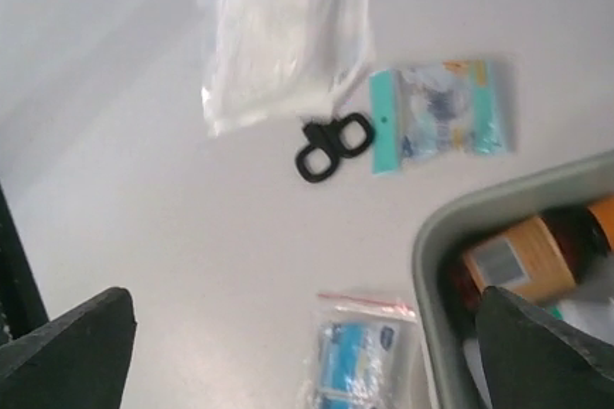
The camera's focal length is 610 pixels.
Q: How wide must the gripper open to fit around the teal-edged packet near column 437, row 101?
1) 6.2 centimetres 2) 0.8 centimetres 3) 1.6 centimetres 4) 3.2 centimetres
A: 1) 6.2 centimetres
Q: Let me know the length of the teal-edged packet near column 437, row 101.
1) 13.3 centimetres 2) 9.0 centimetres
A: 2) 9.0 centimetres
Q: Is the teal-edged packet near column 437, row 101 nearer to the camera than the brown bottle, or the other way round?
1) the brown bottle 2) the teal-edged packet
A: 1) the brown bottle
